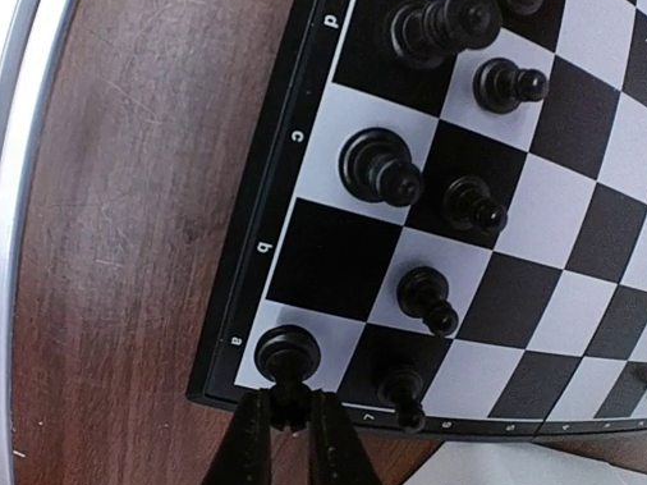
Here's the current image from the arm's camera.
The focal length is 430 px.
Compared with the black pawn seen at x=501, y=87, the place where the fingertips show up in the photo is lower.
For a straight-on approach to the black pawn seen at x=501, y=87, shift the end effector 0.055 meters right and 0.068 meters up.
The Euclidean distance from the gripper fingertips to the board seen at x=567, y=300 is 0.104 meters.
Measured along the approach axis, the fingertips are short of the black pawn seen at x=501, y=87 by 0.040 meters.
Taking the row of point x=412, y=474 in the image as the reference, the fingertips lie above it.
